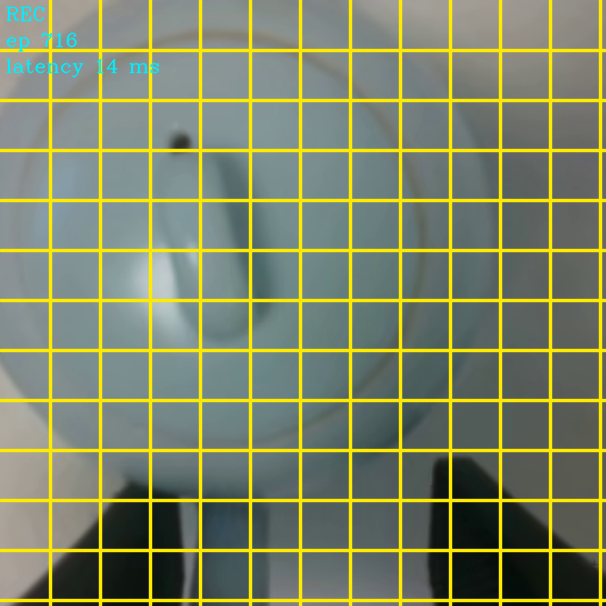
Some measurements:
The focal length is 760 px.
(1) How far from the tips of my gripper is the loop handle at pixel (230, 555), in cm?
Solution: 1.9 centimeters
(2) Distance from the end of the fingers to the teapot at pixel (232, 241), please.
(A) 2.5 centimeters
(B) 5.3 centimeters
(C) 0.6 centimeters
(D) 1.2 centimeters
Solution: B
